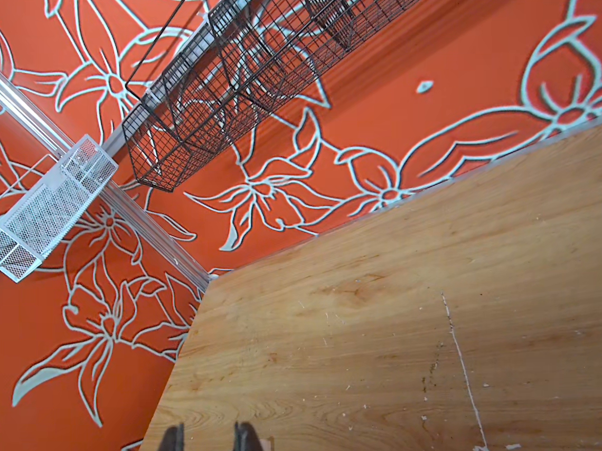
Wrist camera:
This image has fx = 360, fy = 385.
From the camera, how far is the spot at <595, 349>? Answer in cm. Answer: 36 cm
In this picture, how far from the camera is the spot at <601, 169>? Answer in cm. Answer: 48 cm
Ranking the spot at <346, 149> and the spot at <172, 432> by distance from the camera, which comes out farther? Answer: the spot at <346, 149>
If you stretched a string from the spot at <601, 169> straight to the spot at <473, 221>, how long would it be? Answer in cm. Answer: 12 cm
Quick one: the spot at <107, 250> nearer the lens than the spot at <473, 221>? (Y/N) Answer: N
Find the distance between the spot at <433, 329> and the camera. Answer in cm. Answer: 45 cm
